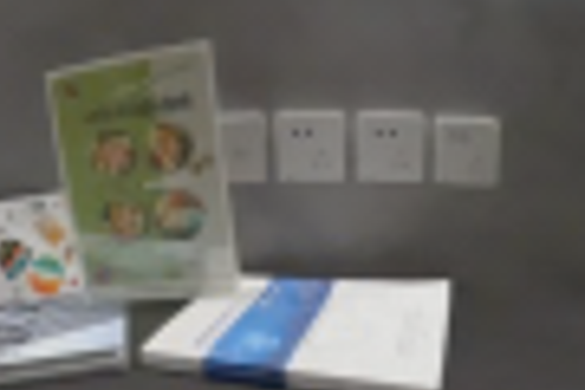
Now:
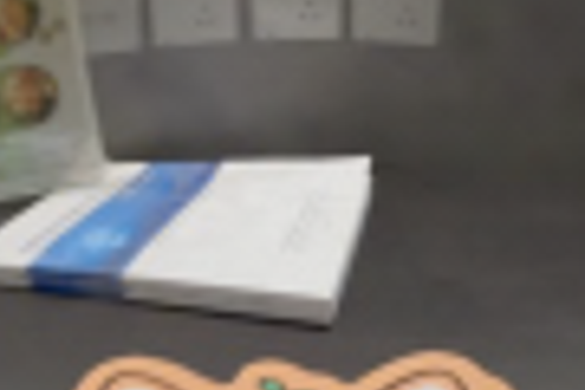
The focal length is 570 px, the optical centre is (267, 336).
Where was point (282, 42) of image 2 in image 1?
[379, 184]
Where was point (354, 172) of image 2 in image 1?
[438, 293]
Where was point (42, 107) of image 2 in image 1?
[189, 225]
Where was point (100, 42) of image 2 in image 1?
[235, 173]
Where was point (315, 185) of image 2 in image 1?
[410, 303]
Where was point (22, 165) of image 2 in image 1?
[167, 272]
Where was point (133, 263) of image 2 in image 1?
[291, 360]
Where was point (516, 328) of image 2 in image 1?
out of view
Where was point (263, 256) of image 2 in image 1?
[385, 358]
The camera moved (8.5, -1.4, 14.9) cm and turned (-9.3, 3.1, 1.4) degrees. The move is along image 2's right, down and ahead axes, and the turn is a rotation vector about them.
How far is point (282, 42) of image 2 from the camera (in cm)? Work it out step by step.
Match in image 1: (379, 184)
Lens distortion: too large to triangulate
Estimated depth ≈ 53.0 cm
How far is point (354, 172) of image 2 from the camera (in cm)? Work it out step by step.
Match in image 1: (438, 293)
Lens distortion: too large to triangulate
Estimated depth ≈ 48.8 cm
